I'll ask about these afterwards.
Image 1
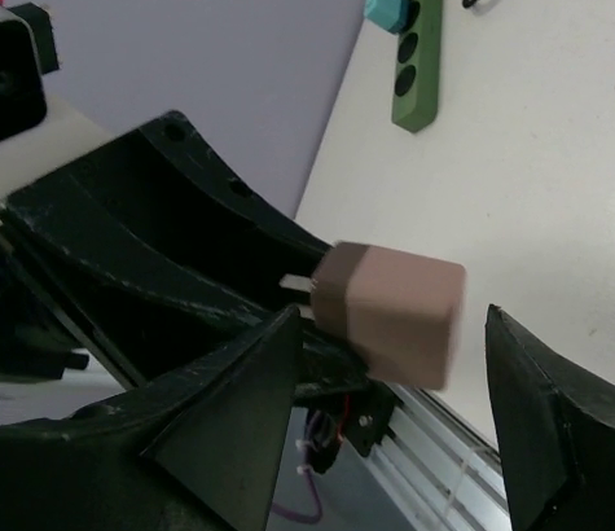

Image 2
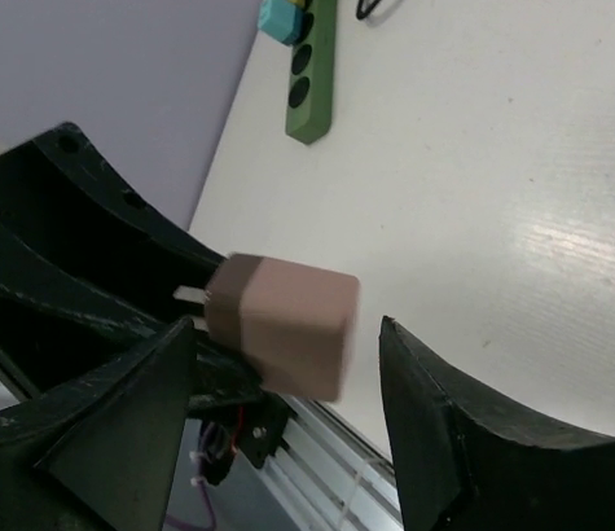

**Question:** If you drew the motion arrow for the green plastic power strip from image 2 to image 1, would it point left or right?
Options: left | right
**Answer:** right

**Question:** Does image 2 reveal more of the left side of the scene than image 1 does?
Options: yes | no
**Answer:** no

